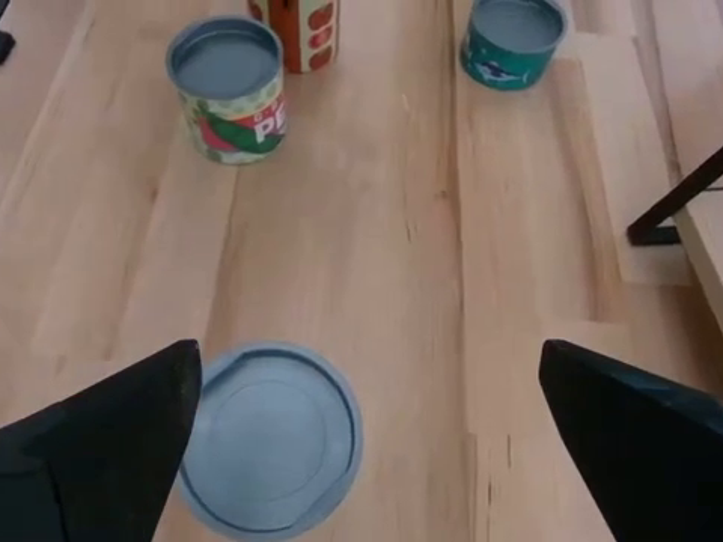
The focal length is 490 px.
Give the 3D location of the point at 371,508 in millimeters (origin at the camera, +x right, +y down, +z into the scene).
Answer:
(4, 112, 230)

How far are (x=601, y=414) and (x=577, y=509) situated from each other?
0.18m

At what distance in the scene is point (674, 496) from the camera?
0.07 metres

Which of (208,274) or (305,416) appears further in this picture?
(208,274)

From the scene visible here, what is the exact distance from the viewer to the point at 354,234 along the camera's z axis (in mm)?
290

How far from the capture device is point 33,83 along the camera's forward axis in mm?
321

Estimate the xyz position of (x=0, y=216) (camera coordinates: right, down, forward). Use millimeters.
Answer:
(-214, -33, 277)

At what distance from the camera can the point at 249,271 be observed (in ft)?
0.90

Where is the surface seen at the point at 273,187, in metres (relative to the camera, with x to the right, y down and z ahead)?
(-0.055, -0.051, 0.300)

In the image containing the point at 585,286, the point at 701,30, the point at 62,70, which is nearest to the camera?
the point at 585,286

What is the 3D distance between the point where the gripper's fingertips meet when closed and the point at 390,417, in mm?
149

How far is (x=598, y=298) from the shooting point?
0.936ft

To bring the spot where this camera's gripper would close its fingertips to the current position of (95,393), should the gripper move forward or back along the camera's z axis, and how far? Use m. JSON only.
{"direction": "back", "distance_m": 0.035}

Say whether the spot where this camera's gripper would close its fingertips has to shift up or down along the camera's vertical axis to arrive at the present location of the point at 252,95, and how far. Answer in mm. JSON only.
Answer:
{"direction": "up", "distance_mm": 113}

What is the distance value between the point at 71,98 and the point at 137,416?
12.65 inches

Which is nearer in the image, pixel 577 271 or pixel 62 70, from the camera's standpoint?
pixel 577 271

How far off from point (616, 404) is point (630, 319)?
22.3 centimetres

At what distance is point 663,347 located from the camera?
0.905ft

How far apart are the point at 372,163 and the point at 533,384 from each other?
16.1cm

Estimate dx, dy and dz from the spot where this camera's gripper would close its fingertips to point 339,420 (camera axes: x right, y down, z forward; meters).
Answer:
(-0.012, 0.032, 0.058)

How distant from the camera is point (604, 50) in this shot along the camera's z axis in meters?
0.37

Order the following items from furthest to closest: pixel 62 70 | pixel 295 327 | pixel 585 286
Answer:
pixel 62 70
pixel 585 286
pixel 295 327

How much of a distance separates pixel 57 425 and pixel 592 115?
0.37 metres

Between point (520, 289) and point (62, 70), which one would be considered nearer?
point (520, 289)

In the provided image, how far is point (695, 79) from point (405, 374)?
1.014ft

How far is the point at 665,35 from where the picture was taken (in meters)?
0.38

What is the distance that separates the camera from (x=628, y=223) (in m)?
0.31
